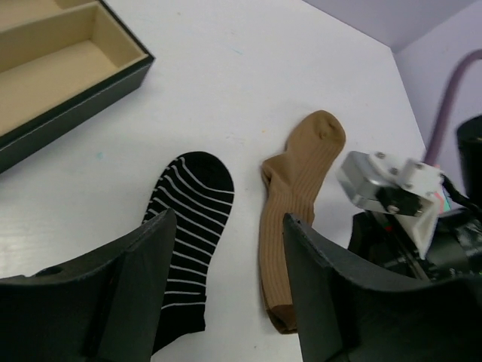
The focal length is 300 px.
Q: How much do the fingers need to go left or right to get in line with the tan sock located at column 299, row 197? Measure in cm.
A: 8.2 centimetres to the right
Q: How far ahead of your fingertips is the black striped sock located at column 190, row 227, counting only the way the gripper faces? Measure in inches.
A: 2.6 inches
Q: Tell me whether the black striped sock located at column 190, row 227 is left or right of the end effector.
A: left
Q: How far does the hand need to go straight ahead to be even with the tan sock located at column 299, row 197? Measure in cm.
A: 15.2 centimetres
